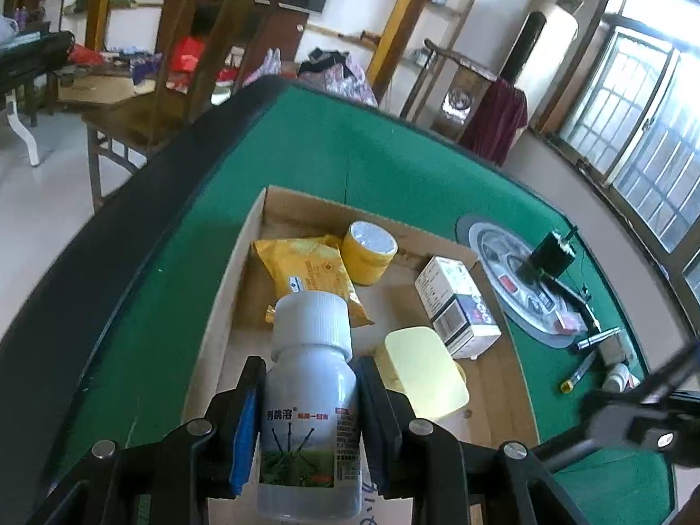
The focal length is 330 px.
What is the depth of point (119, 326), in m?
0.16
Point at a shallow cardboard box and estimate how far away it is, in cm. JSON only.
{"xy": [489, 402], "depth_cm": 19.1}
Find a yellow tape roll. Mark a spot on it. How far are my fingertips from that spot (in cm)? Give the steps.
Where the fingertips would meet: at (305, 370), depth ≈ 13.1 cm
Yellow tape roll: at (369, 253), depth ≈ 21.0 cm
Ahead = object depth - fingertip depth = 21.0 - 13.1 = 7.9 cm
Right of the fingertips ≈ 4.2 cm
Down from the fingertips ≈ -5.7 cm
Distance = √(ahead² + right² + down²) = √(7.9² + 4.2² + (-5.7)²) = 10.6 cm
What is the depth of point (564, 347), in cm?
27.5
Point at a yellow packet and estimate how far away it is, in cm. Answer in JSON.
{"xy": [310, 271], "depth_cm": 18.5}
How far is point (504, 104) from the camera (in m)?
0.94
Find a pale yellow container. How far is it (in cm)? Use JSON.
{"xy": [427, 374], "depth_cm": 16.8}
